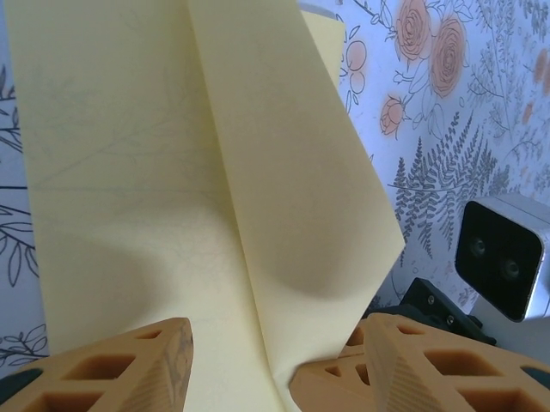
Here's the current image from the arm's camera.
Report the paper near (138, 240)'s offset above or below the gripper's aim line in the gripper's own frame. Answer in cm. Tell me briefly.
It's 2.3 centimetres up in the gripper's frame.
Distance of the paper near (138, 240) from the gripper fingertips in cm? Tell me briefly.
The fingertips are 4.6 centimetres from the paper near (138, 240).
